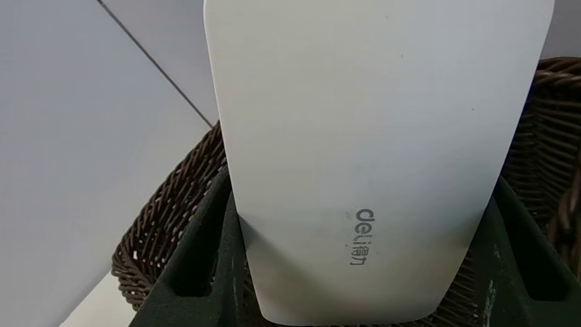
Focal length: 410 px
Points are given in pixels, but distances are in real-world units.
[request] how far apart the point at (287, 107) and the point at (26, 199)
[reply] The distance of the point at (287, 107) from the point at (26, 199) is about 491 millimetres.
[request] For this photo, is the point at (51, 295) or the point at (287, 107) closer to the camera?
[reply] In the depth comparison of the point at (51, 295) and the point at (287, 107), the closer one is the point at (287, 107).
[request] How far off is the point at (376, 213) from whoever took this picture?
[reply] The estimated depth of the point at (376, 213) from the camera is 113 millimetres.
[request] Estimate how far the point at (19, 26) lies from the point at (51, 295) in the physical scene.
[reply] The distance from the point at (51, 295) to the point at (19, 26) is 308 millimetres.
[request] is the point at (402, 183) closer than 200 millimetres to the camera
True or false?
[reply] True
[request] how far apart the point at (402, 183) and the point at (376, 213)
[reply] The point at (402, 183) and the point at (376, 213) sit about 12 millimetres from each other.
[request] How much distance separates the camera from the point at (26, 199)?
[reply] In camera coordinates, the point at (26, 199) has a depth of 482 millimetres.
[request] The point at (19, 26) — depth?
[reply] The point at (19, 26) has a depth from the camera of 461 millimetres.
